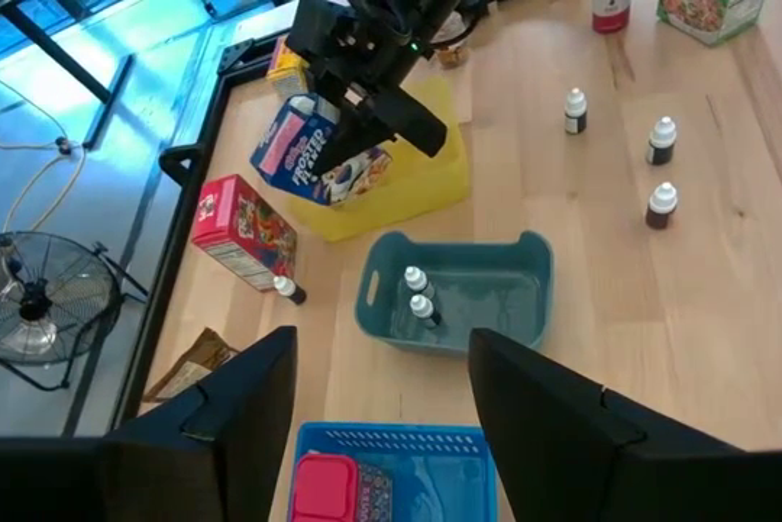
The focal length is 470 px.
- Q: in the gripper's frame, how should the end effector translate to align with the red carton at (x=323, y=486)? Measure in millimetres. Reply in plain English.
- I'd say 21 millimetres to the left and 197 millimetres down.
- Which way, and how far, should the hand shift sideways to be centered on the yellow tray at (x=410, y=183)? Measure in millimetres. Reply in plain English.
- My estimate is 57 millimetres to the right.
- How far ahead of the fingertips, along the gripper's axis, is the yellow tray at (x=410, y=183)? Measure in millimetres. Reply in plain English.
- Looks like 353 millimetres.
